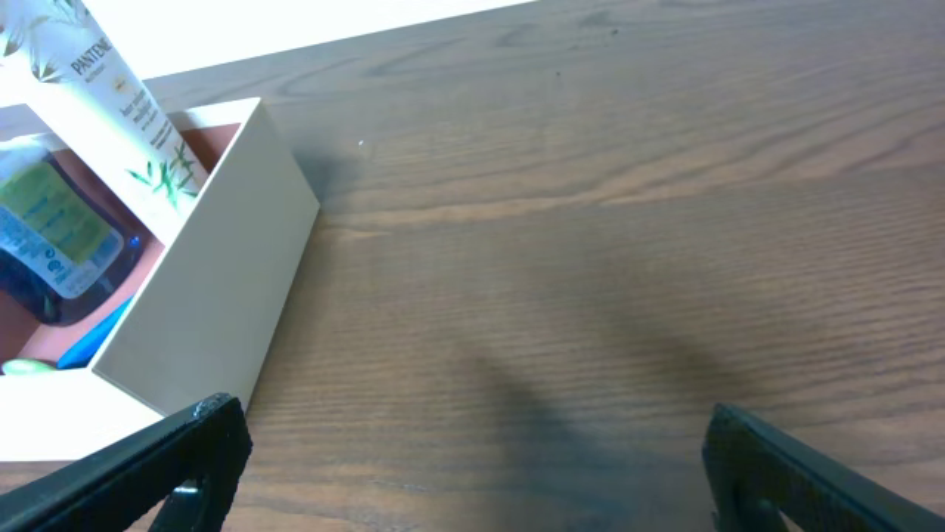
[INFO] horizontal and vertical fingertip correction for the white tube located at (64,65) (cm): 19 left and 6 up
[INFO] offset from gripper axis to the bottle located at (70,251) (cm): 26 left and 5 down
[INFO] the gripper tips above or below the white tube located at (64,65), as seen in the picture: below
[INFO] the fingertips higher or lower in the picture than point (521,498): higher
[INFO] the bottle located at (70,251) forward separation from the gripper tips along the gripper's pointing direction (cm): 21
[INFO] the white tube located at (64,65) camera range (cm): 23
